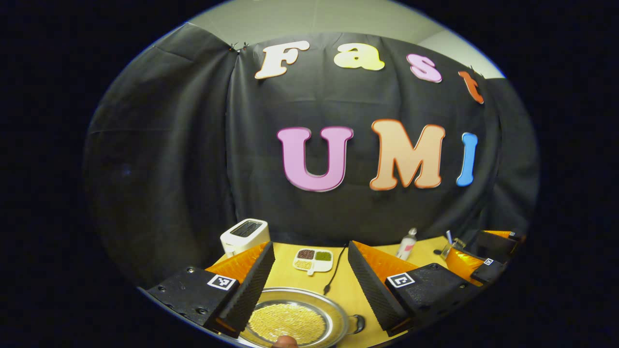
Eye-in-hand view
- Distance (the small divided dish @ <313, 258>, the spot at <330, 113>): 682mm
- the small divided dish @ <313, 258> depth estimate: 556mm
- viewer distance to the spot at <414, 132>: 505mm
